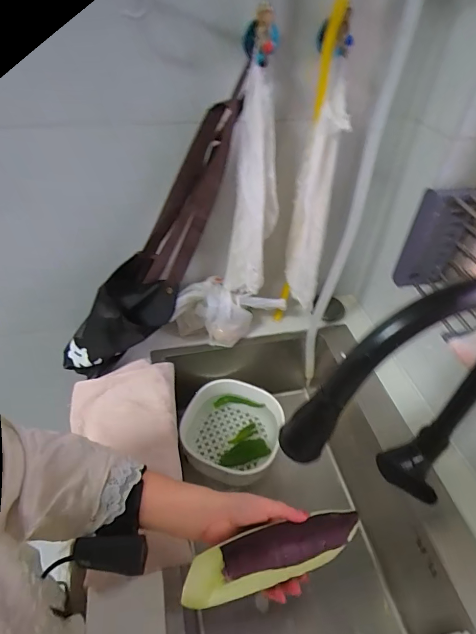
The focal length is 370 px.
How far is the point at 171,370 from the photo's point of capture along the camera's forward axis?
68.1 centimetres

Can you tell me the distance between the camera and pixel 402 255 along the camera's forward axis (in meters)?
0.632

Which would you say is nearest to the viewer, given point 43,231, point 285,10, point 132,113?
point 285,10

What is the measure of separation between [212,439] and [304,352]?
26.9cm

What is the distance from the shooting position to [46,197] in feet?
2.430

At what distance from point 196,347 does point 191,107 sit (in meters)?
0.422

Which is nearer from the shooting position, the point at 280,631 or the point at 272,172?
the point at 272,172

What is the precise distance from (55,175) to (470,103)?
2.193ft

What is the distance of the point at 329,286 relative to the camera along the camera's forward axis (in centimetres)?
68.4

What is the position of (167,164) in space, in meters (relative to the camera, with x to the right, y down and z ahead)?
(-0.117, -0.253, 0.606)

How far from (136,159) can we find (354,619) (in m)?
0.945

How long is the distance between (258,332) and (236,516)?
1.395 feet

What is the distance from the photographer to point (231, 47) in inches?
15.94

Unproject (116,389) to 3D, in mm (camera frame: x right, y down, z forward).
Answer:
(-210, 126, 632)

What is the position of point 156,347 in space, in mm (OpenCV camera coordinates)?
(-161, 60, 723)

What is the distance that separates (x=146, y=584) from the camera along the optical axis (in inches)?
18.51

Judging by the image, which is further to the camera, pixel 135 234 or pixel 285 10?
pixel 135 234

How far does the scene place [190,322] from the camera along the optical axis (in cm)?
71.2

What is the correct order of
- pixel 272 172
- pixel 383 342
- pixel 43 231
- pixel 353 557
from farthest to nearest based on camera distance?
pixel 43 231 → pixel 353 557 → pixel 272 172 → pixel 383 342

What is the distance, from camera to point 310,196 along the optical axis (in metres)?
0.586

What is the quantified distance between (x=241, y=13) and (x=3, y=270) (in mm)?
849

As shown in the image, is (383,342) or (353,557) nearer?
(383,342)

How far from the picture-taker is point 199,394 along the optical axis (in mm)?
795
